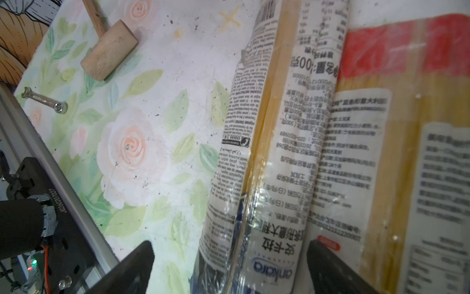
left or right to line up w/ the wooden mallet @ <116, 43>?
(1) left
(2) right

1

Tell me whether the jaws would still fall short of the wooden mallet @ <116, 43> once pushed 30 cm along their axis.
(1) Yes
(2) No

2

